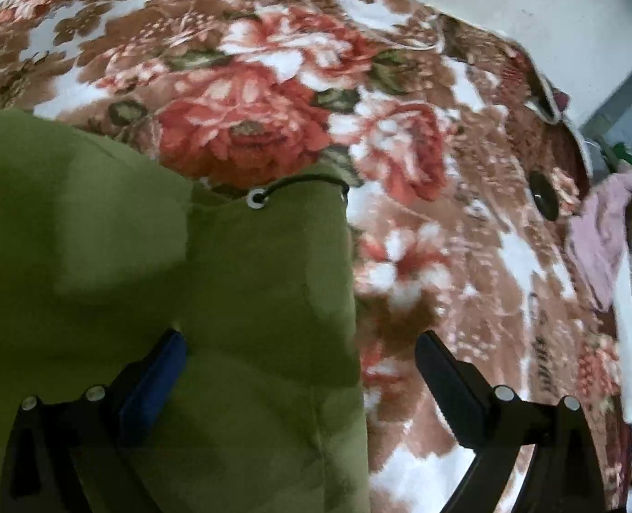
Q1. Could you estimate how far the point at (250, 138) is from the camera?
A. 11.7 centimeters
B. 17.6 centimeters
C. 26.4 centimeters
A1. B. 17.6 centimeters

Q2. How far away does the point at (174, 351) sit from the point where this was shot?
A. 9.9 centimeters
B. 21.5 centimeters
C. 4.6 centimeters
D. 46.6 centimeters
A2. A. 9.9 centimeters

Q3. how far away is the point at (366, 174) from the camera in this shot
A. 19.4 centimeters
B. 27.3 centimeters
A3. A. 19.4 centimeters

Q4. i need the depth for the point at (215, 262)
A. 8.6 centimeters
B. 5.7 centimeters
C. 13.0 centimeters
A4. C. 13.0 centimeters

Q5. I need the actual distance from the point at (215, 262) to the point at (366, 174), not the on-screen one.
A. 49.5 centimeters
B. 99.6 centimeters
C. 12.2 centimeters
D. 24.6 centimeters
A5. C. 12.2 centimeters

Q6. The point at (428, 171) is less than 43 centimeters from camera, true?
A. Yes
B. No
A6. A. Yes

